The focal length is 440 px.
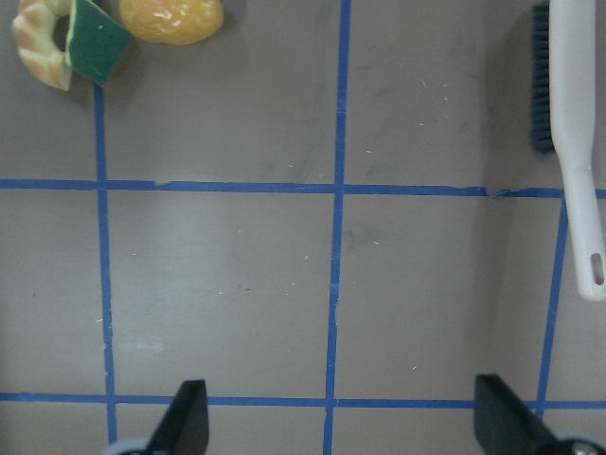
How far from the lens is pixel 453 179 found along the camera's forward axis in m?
0.451

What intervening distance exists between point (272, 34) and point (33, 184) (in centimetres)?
28.7

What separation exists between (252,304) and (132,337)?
0.137m

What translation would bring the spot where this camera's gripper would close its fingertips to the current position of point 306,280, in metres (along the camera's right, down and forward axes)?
(-0.010, -0.003, 0.308)

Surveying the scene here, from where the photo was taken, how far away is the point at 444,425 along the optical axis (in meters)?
0.498

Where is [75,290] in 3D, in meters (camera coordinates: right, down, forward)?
(-0.245, 0.066, 0.470)

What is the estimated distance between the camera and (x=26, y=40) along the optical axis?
40.7cm

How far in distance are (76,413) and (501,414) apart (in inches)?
20.05

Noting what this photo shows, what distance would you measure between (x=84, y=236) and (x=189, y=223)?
112 millimetres

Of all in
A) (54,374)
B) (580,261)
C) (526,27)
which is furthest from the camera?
(54,374)

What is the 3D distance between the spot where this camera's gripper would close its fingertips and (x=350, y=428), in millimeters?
380

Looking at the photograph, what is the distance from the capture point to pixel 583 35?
378mm

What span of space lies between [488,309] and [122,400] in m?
0.416

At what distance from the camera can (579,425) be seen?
1.635 ft

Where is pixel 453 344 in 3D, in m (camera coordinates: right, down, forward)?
(0.163, 0.127, 0.481)

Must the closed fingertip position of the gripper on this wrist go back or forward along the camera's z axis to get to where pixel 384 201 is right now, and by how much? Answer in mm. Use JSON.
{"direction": "forward", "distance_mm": 294}

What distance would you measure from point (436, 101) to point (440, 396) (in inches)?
12.59

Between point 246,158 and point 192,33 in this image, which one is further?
point 246,158

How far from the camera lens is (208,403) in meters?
0.492

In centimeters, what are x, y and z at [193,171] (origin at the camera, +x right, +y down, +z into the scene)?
(-11.3, -5.9, 44.9)

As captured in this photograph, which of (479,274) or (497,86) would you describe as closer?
(497,86)

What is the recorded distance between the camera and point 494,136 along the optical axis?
444 millimetres

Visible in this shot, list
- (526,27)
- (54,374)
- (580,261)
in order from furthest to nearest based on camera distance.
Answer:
(54,374), (526,27), (580,261)

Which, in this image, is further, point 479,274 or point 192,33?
point 479,274

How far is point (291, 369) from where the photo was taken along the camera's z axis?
0.485 meters

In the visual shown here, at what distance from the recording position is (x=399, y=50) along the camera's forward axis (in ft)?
1.412

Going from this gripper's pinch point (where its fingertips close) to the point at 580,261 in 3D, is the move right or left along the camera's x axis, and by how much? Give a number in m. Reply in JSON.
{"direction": "right", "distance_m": 0.233}
